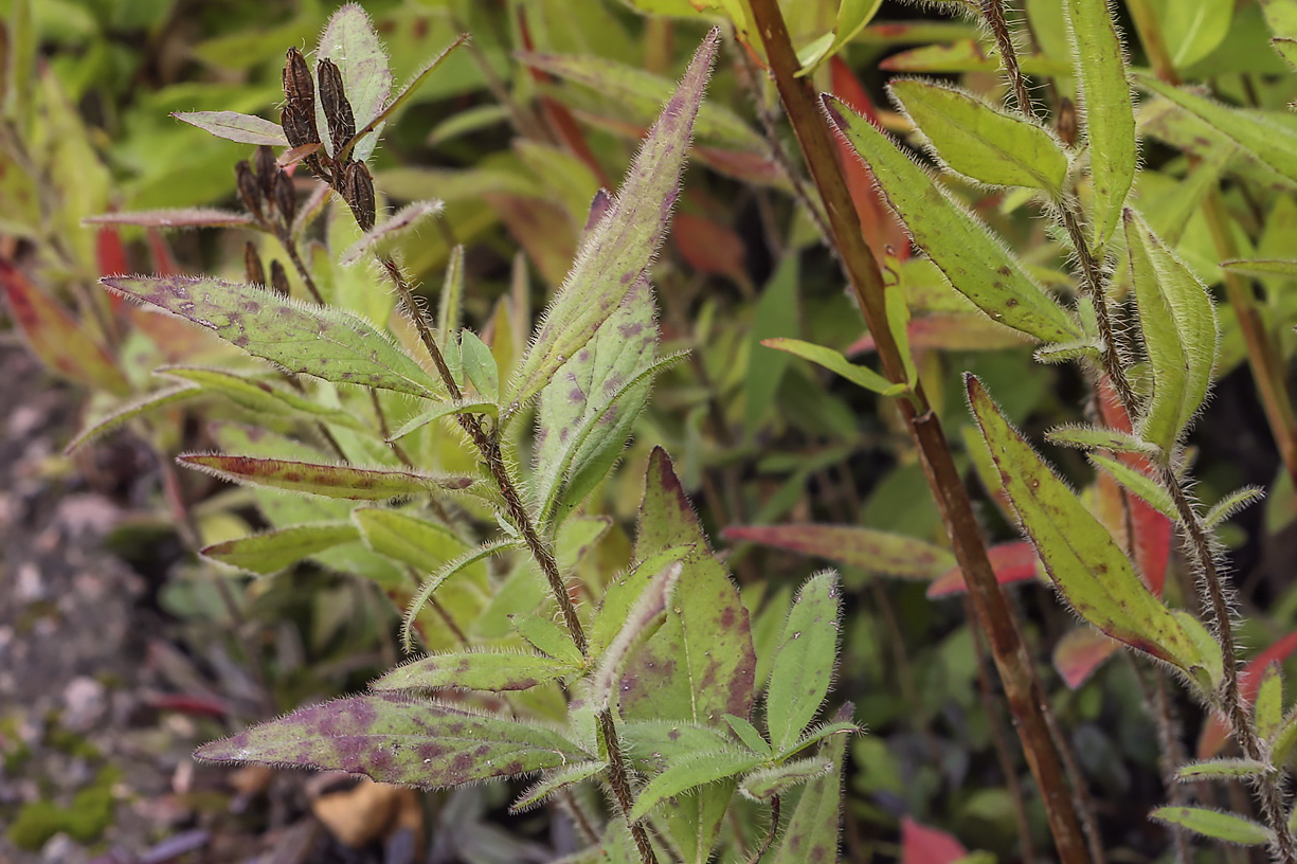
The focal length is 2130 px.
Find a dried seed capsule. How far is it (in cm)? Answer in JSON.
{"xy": [335, 107], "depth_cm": 28.6}
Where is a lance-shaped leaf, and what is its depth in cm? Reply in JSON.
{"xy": [399, 741], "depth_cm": 30.0}
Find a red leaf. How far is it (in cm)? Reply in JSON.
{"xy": [1249, 688], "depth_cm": 39.7}
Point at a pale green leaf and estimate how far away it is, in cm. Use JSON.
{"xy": [1098, 76], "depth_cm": 29.7}
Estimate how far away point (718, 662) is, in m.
0.340
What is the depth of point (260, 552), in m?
0.386
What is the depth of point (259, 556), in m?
0.386
